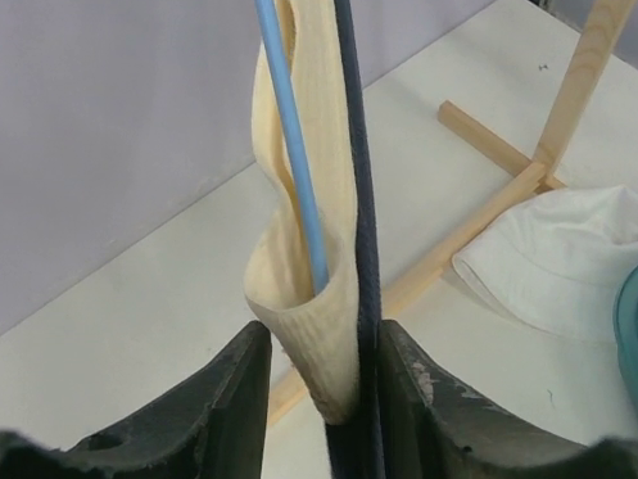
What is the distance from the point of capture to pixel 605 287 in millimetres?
500

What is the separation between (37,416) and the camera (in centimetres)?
51.9

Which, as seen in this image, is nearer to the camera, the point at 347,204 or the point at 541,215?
the point at 347,204

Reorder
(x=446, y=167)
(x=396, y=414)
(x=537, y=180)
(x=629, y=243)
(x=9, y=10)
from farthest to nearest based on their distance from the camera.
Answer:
(x=446, y=167), (x=537, y=180), (x=629, y=243), (x=9, y=10), (x=396, y=414)

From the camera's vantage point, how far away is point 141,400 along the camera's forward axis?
0.517 m

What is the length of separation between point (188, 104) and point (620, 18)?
1.185 ft

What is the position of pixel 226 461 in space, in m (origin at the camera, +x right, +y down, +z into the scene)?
(-0.014, 0.034, 0.085)

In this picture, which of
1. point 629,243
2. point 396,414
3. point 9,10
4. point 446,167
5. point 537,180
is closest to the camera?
point 396,414

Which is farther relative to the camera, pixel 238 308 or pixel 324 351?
pixel 238 308

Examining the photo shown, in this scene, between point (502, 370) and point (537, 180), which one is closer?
point (502, 370)

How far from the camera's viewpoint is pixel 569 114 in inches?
18.99

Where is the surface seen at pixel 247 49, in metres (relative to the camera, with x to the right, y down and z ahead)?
(-0.067, -0.177, 0.526)

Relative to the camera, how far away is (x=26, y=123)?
1.428ft

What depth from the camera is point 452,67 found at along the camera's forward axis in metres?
0.676

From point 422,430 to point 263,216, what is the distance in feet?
1.740

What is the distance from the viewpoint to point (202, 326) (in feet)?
1.792

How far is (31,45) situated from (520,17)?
22.42 inches

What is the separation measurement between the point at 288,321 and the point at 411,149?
0.537 meters

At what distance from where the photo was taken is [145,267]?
0.585m

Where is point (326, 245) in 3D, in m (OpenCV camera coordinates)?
(0.002, 0.001, 0.117)

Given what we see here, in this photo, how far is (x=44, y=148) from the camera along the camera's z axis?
0.459m

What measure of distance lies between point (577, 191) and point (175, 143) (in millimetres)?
384

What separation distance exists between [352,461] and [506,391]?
39.9 centimetres
